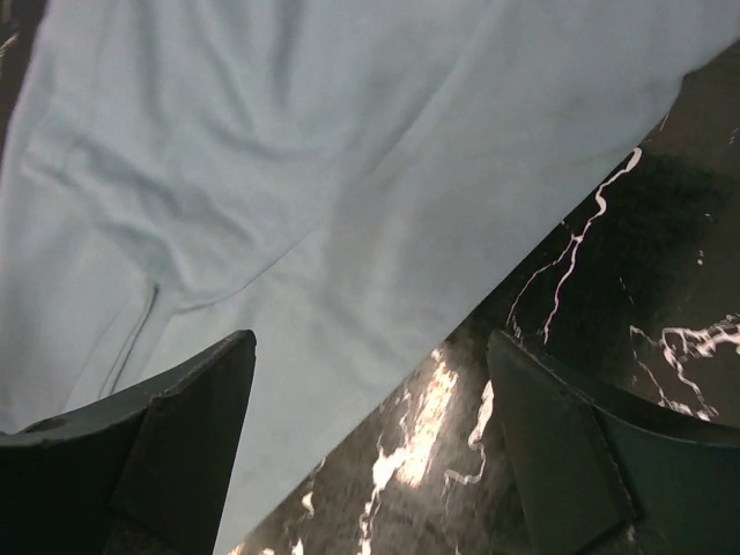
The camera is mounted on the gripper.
lens-to-cloth at pixel [319, 176] distance	0.22 m.
